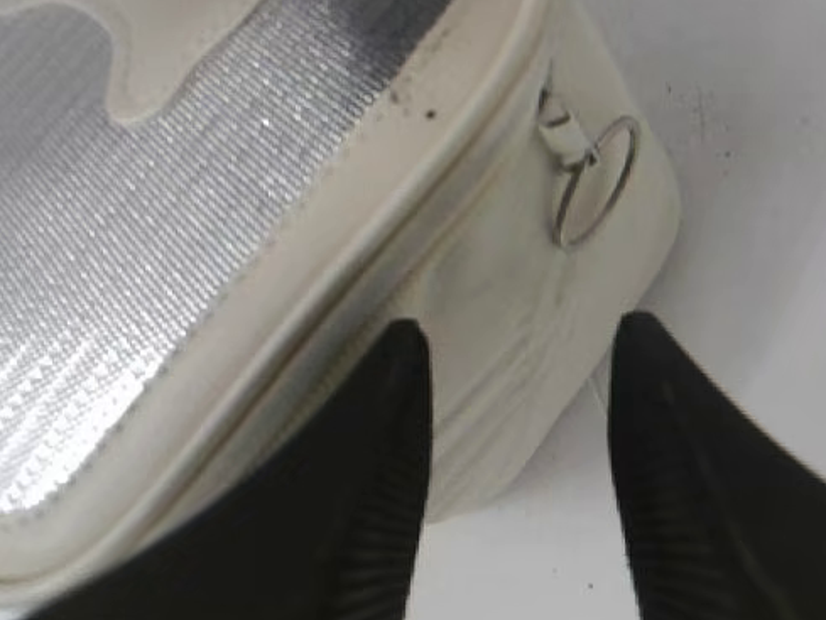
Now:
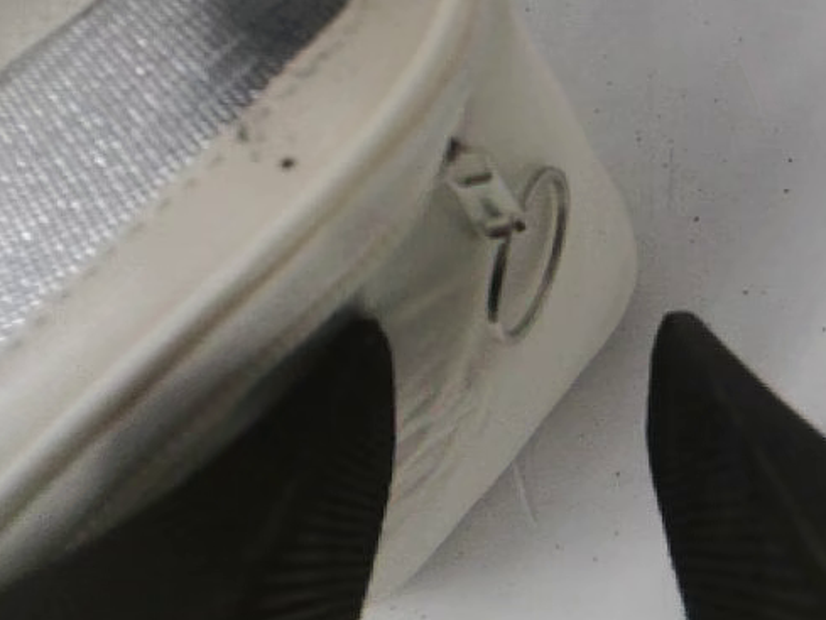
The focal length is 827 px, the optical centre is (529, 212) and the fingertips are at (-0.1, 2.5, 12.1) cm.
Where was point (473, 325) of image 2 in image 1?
[555, 249]
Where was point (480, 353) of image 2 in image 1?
[564, 274]
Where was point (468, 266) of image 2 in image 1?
[549, 196]
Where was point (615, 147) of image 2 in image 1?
[650, 97]
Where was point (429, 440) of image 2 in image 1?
[530, 347]
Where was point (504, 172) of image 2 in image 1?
[579, 116]
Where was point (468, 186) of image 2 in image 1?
[551, 128]
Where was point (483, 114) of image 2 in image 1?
[562, 69]
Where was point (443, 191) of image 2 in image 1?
[535, 132]
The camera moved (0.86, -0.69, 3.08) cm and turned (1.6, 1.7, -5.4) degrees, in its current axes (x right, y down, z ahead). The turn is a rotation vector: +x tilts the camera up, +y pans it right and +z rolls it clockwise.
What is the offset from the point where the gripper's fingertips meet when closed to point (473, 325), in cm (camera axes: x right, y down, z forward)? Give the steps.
Same point in image 1: (555, 249)
Lens distortion: small
Without the rotation = (555, 249) rotated by (-1.6, -1.7, 5.4) degrees = (526, 273)
Parallax in x = 526 - 473 = 53 px
Pixels from centre = 526 - 529 = -3 px
Depth = (focal length × move right - pixels from centre × move ahead) / parallax = (827 × 0.86 - (-3) × 3.08) / 53 = (711.22 - (-9.24)) / 53 = 720.46 / 53 = 13.6 cm
Right of the camera = (x - centre x) × depth / focal length = (473 - 529) × 13.6 / 827 = -0.9 cm
Down from the camera = (y - centre y) × depth / focal length = (325 - 212) × 13.6 / 827 = 1.9 cm
Offset = (right, down, depth) - fingertips = (-0.9, 1.9, 13.6) - (-0.1, 2.5, 12.1) = (-0.8, -0.6, 1.5) cm
If I closed now, would that point be between the fingertips? no
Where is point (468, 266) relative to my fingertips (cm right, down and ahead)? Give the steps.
Same point in image 1: (549, 196)
Lens distortion: small
Without the rotation = (549, 196) rotated by (-1.6, -1.7, 5.4) degrees = (525, 220)
Parallax in x = 525 - 468 = 57 px
Pixels from centre = 525 - 529 = -4 px
Depth = (focal length × move right - pixels from centre × move ahead) / parallax = (827 × 0.86 - (-4) × 3.08) / 57 = (711.22 - (-12.32)) / 57 = 723.54 / 57 = 12.7 cm
Right of the camera = (x - centre x) × depth / focal length = (468 - 529) × 12.7 / 827 = -0.9 cm
Down from the camera = (y - centre y) × depth / focal length = (266 - 212) × 12.7 / 827 = 0.8 cm
Offset = (right, down, depth) - fingertips = (-0.9, 0.8, 12.7) - (-0.1, 2.5, 12.1) = (-0.8, -1.7, 0.6) cm
If I closed now, would that point be between the fingertips? maybe
